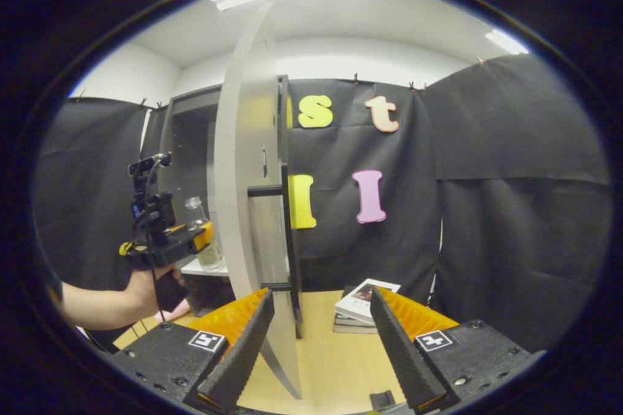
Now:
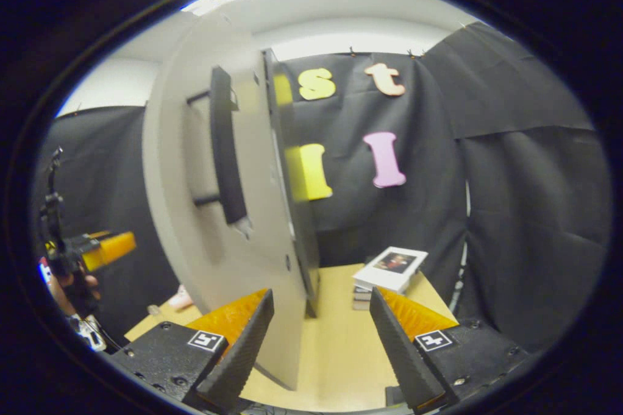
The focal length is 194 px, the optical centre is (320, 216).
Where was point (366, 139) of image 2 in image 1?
[355, 175]
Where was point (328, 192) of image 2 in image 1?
[313, 223]
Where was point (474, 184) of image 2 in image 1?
[449, 223]
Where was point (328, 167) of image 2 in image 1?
[316, 199]
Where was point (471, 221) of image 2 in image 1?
[442, 256]
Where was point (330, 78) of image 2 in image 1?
[329, 106]
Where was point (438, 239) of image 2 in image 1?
[410, 272]
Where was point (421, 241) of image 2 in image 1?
[394, 273]
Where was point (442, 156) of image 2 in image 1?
[423, 195]
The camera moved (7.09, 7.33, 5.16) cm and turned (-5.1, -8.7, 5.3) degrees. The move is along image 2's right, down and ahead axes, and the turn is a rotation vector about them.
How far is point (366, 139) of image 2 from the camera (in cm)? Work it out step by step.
In image 1: (355, 175)
Lens distortion: too large to triangulate
Depth by eye ~ 81.4 cm
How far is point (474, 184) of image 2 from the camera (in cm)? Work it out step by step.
In image 1: (449, 223)
Lens distortion: too large to triangulate
Depth by eye ~ 72.4 cm
